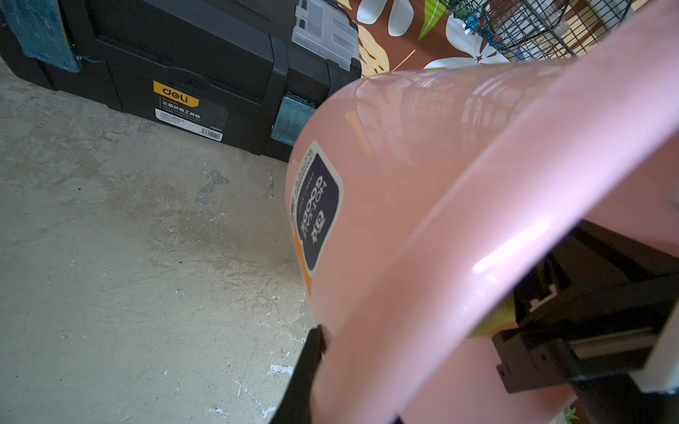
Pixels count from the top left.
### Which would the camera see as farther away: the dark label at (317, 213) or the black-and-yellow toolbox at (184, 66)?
Probably the black-and-yellow toolbox.

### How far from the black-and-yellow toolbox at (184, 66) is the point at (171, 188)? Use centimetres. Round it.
That's roughly 15 cm.

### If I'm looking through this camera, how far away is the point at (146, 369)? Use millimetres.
Roughly 244 mm from the viewpoint.

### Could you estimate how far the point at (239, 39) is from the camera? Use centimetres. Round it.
About 25 cm from the camera.

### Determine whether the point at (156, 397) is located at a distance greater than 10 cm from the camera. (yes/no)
yes

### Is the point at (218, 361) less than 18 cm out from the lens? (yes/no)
no

